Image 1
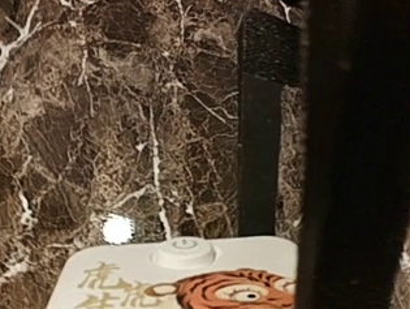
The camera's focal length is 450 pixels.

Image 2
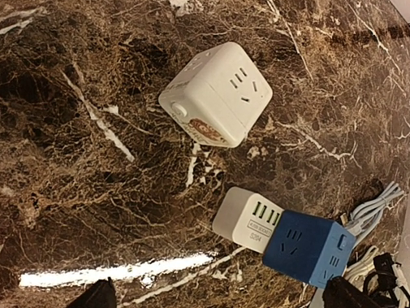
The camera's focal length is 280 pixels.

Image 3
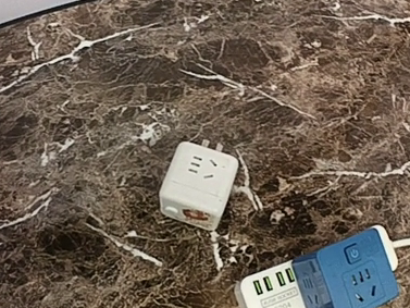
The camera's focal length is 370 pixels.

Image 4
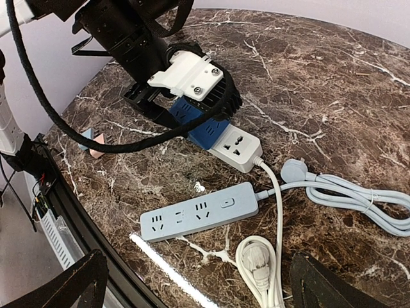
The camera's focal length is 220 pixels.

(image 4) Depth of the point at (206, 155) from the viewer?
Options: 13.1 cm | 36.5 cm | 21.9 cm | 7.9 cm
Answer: 36.5 cm
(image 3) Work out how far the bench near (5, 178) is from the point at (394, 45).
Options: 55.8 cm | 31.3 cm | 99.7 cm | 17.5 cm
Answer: 55.8 cm
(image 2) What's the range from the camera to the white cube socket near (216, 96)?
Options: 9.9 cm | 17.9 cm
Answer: 17.9 cm
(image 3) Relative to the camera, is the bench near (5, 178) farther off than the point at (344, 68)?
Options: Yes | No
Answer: No
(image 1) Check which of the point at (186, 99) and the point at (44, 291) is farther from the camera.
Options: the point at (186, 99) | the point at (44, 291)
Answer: the point at (186, 99)
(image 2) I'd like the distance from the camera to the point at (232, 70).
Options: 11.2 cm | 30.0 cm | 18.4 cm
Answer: 18.4 cm
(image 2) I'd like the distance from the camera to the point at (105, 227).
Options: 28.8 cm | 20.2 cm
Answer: 20.2 cm
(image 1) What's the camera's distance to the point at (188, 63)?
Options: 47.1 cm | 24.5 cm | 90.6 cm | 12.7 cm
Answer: 47.1 cm
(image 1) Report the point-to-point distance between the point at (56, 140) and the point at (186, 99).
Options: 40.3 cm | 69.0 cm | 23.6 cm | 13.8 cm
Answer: 13.8 cm
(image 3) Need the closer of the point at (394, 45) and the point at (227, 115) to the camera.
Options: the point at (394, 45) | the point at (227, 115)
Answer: the point at (227, 115)
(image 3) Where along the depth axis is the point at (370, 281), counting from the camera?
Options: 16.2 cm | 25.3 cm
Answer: 25.3 cm
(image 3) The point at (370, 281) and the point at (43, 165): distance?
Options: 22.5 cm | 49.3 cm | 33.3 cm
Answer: 33.3 cm
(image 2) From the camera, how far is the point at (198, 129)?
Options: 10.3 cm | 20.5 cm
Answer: 20.5 cm
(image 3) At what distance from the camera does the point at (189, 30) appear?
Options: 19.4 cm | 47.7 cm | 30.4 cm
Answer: 47.7 cm
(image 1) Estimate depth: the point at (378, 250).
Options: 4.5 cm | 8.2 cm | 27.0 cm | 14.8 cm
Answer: 4.5 cm
